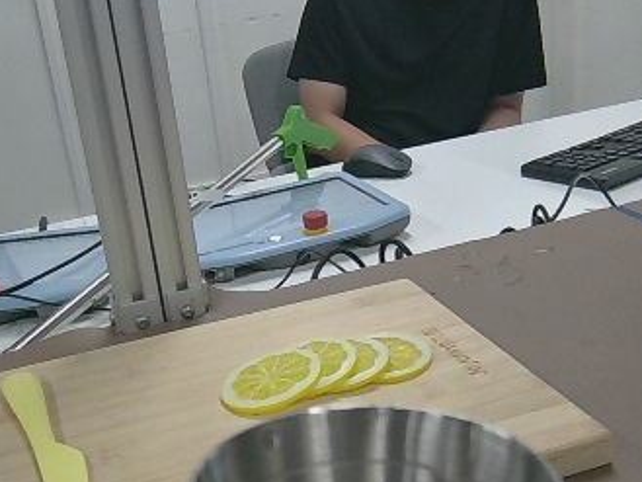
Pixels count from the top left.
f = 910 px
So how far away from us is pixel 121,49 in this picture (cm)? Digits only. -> 58.0
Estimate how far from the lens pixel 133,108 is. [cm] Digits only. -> 59.2
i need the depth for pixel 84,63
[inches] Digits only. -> 22.6
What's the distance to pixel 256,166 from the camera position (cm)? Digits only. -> 120.5
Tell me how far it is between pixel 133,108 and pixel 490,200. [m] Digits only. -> 0.681
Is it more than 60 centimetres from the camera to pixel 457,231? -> Yes
